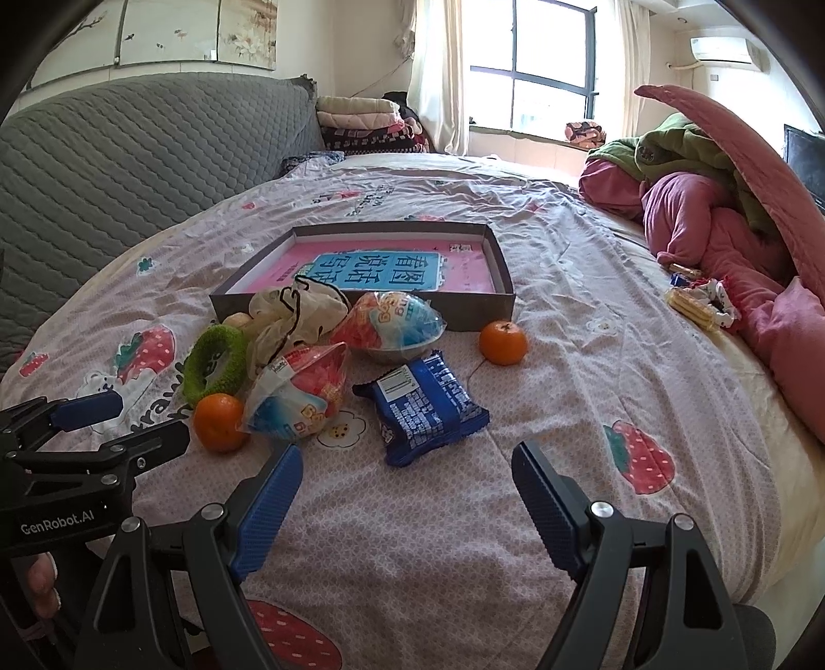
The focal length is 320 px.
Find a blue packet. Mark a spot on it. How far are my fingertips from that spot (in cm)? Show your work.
Where the fingertips would meet: pixel (412, 448), depth: about 12.9 cm
Blue packet: pixel (425, 410), depth: about 18.2 cm
Forward = object depth - fingertip depth = 18.2 - 12.9 = 5.3 cm
Right of the fingertips: about 0.8 cm
Down from the fingertips: about -0.8 cm
Distance = sqrt(forward^2 + right^2 + down^2) = sqrt(5.3^2 + 0.8^2 + (-0.8)^2) = 5.4 cm
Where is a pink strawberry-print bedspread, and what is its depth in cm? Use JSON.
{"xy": [425, 564], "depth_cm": 13.0}
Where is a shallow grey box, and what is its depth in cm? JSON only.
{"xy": [465, 313], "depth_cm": 26.6}
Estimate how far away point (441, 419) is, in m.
0.176
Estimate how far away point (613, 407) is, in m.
0.204
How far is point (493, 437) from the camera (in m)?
0.192
